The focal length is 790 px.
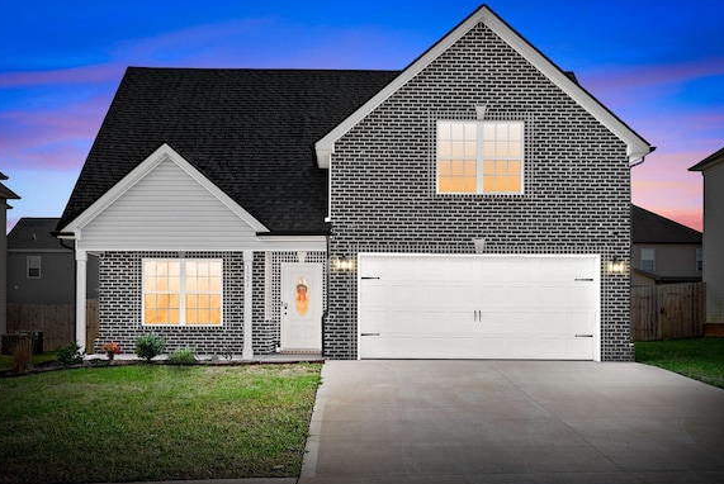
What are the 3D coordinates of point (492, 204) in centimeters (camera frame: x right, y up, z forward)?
(299, 86, 1816)

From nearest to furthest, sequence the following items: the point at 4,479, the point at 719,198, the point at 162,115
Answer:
1. the point at 4,479
2. the point at 162,115
3. the point at 719,198

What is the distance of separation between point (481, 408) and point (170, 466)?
542 centimetres

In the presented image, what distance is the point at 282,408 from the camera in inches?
472

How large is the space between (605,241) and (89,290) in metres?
31.5

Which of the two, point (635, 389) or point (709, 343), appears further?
point (709, 343)

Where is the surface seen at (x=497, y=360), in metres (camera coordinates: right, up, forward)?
(3.10, -2.71, 18.09)

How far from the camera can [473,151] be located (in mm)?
18269

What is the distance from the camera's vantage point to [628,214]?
18.1 m

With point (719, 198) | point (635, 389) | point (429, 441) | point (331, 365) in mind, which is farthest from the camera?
point (719, 198)

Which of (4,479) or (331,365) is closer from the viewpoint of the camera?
(4,479)

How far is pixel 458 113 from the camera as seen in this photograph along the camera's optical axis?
18.2 metres

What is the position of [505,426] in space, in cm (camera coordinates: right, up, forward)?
(200, -258, 1107)

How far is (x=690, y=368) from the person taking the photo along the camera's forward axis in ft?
56.9

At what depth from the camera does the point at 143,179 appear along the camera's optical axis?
18.6 meters

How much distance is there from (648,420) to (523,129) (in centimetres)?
854

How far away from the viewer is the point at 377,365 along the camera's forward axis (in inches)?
675

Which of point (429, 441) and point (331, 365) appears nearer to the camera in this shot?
point (429, 441)

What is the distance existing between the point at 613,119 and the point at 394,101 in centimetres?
497

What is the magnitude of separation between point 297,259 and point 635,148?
8.54 m

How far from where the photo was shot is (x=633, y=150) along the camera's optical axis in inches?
717

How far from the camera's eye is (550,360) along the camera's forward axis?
1820 centimetres

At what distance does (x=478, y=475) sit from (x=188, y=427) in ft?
13.8
